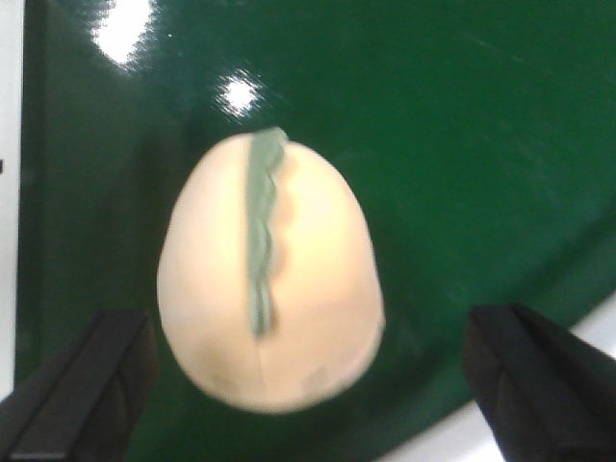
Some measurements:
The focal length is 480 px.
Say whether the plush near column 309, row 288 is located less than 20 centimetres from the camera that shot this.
yes
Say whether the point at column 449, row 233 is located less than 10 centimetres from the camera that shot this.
no
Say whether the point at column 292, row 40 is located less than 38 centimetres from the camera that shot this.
yes
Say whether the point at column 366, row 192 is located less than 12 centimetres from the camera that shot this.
no
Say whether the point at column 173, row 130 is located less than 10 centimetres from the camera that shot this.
no
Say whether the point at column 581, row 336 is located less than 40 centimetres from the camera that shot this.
yes
